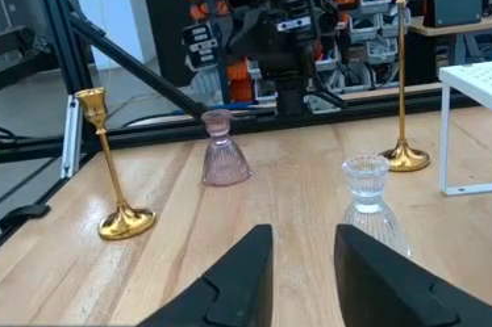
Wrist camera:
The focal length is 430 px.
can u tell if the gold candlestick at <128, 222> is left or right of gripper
left
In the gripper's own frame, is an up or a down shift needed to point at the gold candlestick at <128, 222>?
down
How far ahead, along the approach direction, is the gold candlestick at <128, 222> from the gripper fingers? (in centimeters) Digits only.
33.3
